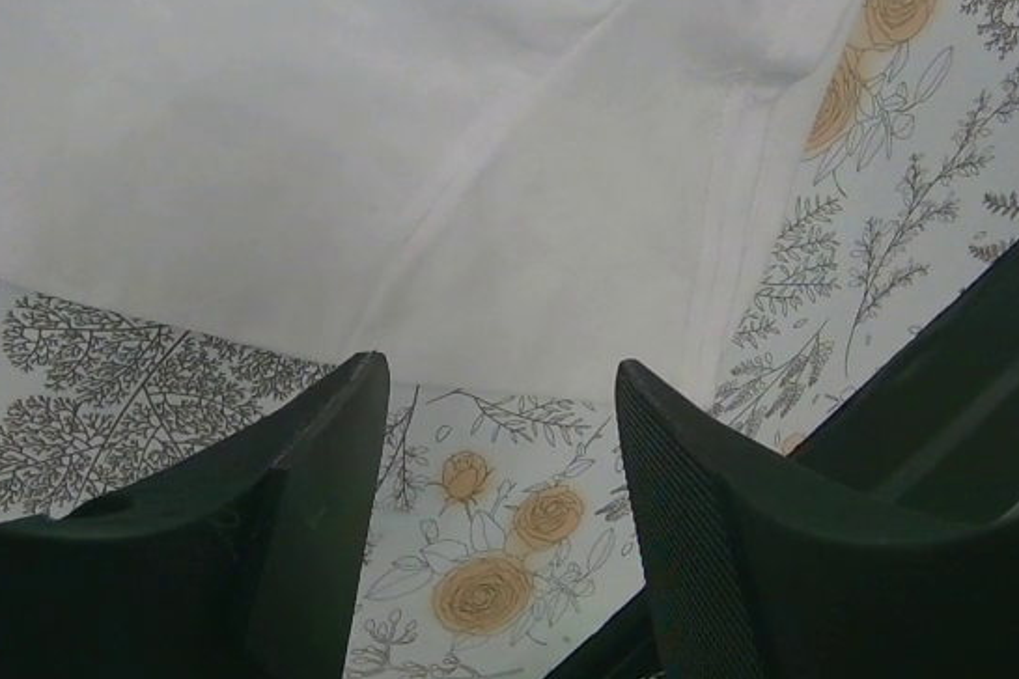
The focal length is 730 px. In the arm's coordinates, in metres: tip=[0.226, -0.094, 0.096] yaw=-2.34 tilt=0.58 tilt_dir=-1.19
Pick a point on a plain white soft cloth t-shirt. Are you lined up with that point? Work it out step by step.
Plain white soft cloth t-shirt: at (432, 97)
Spot straight below the gripper: (427, 250)
Error right in the picture ≈ 0.002 m
Error up in the picture ≈ 0.047 m
Picture right, in the arm's axes = (cos(yaw), sin(yaw)) = (cos(-2.34), sin(-2.34)) = (-0.696, -0.718)
Picture up, in the arm's axes = (-sin(yaw), cos(yaw)) = (0.718, -0.696)
Move = error right · picture right + error up · picture up = 0.002 · (-0.696, -0.718) + 0.047 · (0.718, -0.696) = (0.032, -0.034) m
Goal = tip + move = (0.226, -0.094) + (0.032, -0.034) = (0.258, -0.128) m
Length of the move = √(0.032² + (-0.034)²) = 0.047 m
Lined up (within 0.02 m)? 0.047 ≥ 0.02, so no
